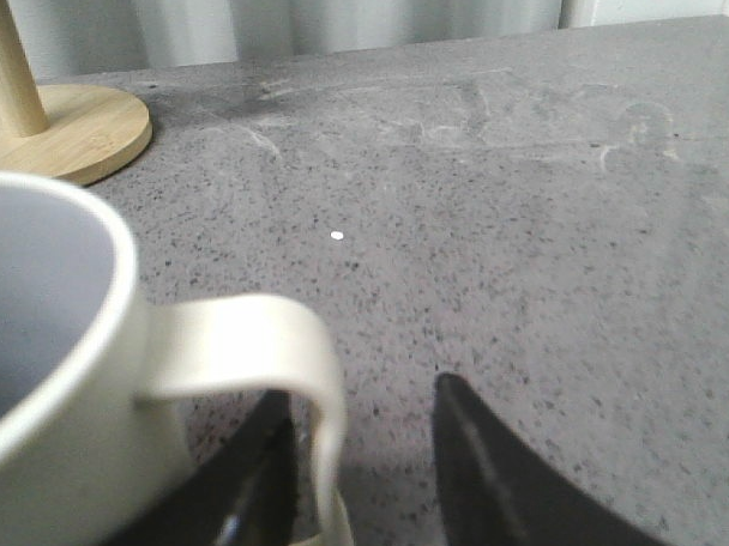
Range to pixel column 500, row 115 (meters)?
0.350 meters.
Range to pixel column 584, row 428 (meters)?
0.172 meters.
Range to pixel column 483, row 332 (meters)?
0.204 meters.
Range to pixel column 660, row 74 (meters)?
0.396 meters.
Range to pixel column 693, row 262 (meters)?
0.233 meters.
